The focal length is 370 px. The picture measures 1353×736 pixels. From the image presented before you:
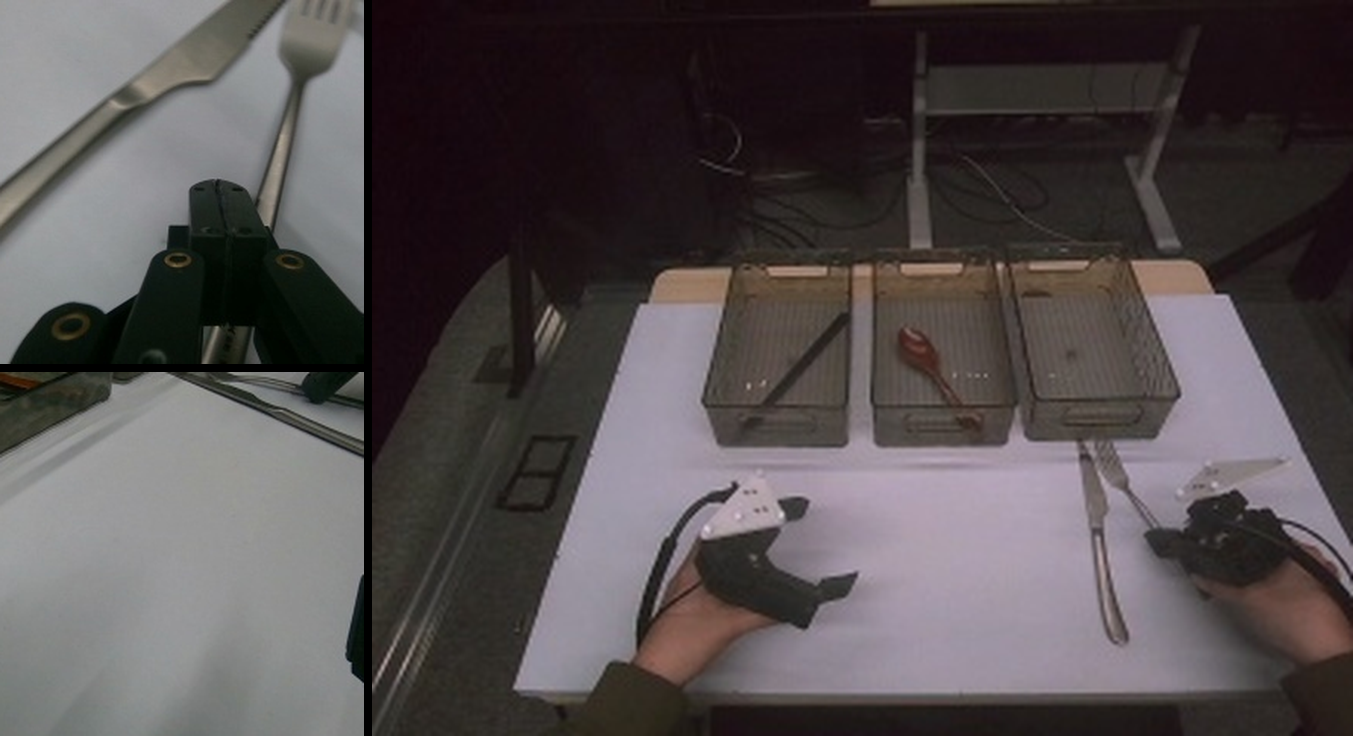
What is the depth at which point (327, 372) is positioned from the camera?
33.5cm

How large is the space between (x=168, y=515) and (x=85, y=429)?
0.097m

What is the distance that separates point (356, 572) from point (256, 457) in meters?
0.107

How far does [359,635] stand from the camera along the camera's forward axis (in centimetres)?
8.5

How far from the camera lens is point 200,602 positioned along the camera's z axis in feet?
0.564

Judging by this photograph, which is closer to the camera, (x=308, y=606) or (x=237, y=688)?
(x=237, y=688)

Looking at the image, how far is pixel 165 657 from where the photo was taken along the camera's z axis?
5.87 inches

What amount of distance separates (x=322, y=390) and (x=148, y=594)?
271 millimetres

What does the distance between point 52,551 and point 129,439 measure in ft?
0.375

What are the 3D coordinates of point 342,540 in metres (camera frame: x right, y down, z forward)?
(0.090, -0.007, 0.226)

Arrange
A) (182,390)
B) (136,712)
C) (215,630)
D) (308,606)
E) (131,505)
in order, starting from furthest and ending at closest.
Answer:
(182,390)
(131,505)
(308,606)
(215,630)
(136,712)

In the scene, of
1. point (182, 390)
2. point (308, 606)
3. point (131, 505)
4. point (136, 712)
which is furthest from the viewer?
point (182, 390)

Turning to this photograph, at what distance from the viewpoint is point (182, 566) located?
184 millimetres

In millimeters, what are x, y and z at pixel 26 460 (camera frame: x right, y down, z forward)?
(-93, -56, 214)

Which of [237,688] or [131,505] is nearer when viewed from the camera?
[237,688]

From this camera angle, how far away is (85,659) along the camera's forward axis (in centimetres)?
14.0

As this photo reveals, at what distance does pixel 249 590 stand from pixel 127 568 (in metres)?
0.059

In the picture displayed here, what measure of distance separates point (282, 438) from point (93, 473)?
0.155 metres

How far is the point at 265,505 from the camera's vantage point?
0.234 meters

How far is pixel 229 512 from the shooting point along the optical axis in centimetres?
22.2

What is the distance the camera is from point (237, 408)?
0.318 metres

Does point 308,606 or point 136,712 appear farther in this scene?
point 308,606

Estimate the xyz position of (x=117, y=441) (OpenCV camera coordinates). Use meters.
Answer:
(-0.044, -0.075, 0.248)
